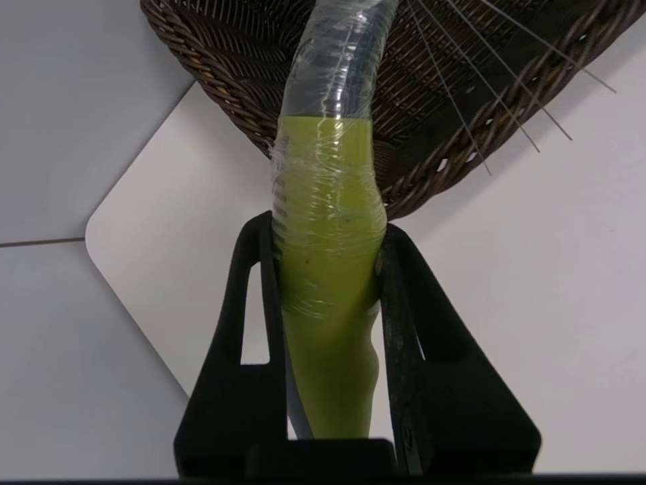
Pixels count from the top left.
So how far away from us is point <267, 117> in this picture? Around 22.1 centimeters.
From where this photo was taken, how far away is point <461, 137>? Around 18.9 centimeters.
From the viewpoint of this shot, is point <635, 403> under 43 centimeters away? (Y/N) Y.
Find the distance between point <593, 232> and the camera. Around 26.7 centimeters.
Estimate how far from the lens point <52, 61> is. Around 25.3 centimeters.
